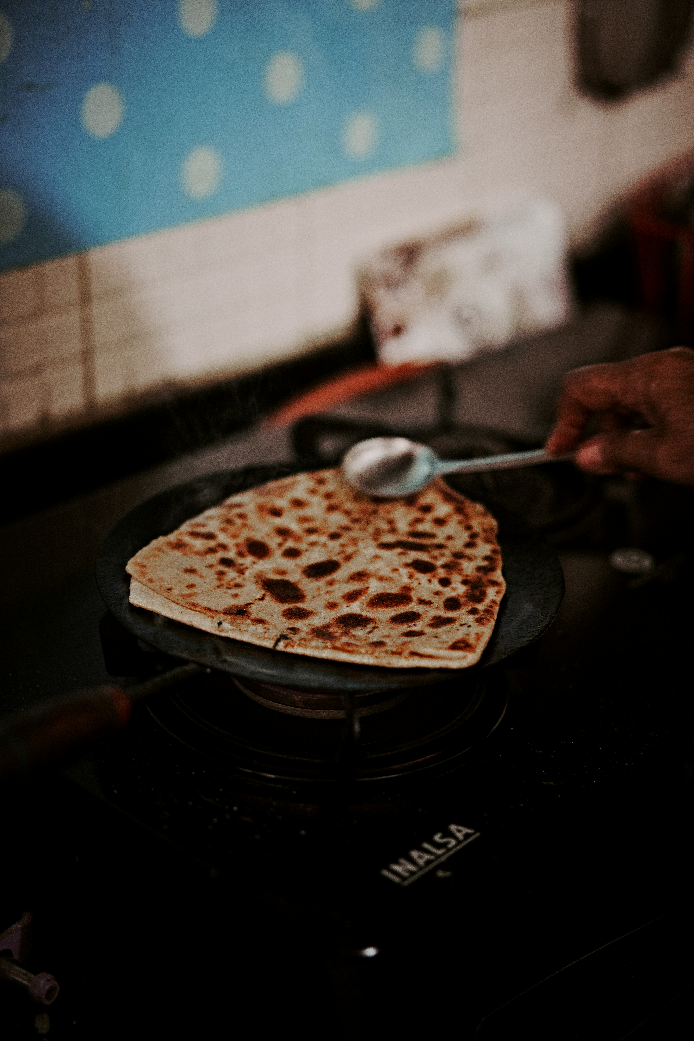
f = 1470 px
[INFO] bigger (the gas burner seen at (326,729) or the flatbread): flatbread
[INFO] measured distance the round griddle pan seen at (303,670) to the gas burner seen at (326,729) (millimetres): 62
